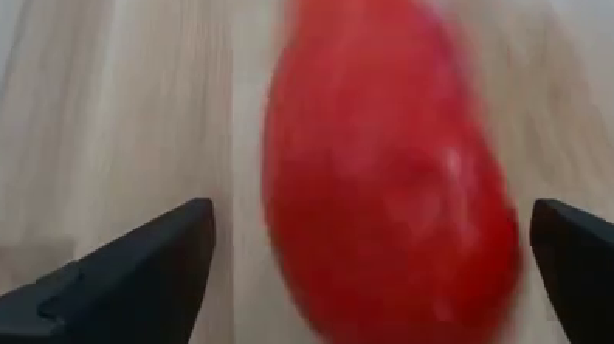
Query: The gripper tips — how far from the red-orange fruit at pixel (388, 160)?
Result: Around 1.4 centimeters.
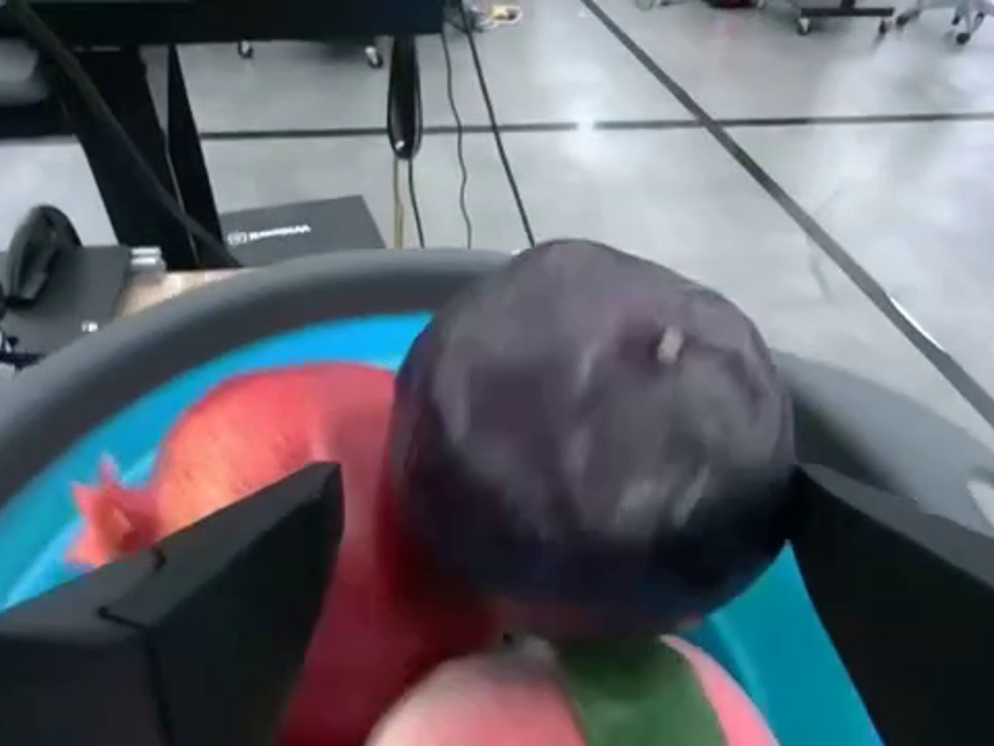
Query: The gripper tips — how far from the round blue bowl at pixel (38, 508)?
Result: Around 10.7 centimeters.
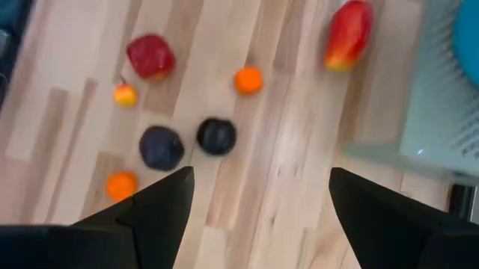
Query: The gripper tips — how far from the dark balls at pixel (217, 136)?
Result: Around 22.6 centimeters.
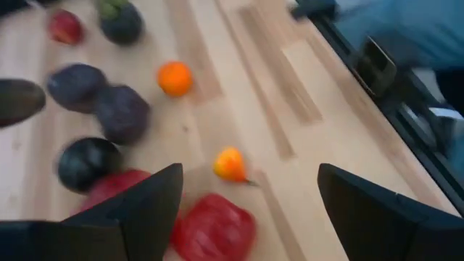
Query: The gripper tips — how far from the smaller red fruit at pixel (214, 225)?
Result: Around 7.5 centimeters.
